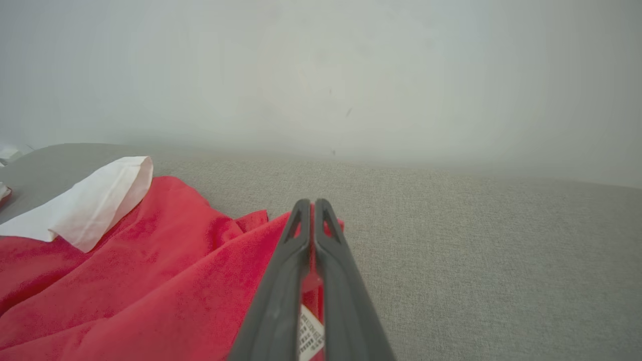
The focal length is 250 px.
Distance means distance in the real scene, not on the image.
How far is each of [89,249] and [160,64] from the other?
30.7 centimetres

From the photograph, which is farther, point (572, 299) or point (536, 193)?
point (536, 193)

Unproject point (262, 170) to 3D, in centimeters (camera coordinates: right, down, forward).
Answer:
(-6.8, -1.0, 28.8)

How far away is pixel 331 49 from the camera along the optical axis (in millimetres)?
341

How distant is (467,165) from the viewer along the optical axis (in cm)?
44.3

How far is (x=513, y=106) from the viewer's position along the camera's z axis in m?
0.357

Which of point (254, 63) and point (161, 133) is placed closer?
point (254, 63)

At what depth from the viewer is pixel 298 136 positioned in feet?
1.482

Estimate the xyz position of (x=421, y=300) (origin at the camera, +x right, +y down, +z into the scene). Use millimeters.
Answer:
(75, 91, 184)

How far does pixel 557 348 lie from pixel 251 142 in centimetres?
47.3

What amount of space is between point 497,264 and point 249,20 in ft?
1.305

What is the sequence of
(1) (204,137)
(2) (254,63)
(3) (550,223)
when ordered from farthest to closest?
(1) (204,137), (2) (254,63), (3) (550,223)

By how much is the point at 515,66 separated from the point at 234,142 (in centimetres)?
46.6

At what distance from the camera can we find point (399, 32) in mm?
314

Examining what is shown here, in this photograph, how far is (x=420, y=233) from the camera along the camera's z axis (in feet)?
0.742

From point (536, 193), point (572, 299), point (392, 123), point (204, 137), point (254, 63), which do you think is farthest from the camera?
point (204, 137)

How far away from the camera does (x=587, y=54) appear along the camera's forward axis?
0.967 feet

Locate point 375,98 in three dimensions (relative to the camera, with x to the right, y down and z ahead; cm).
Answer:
(8.6, -12.5, 38.2)

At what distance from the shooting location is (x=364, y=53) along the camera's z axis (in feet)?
1.109

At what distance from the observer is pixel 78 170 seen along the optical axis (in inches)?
10.70

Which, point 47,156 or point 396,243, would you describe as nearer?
point 396,243

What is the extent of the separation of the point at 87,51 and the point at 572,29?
69.9 centimetres

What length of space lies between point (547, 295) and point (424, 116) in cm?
28.0
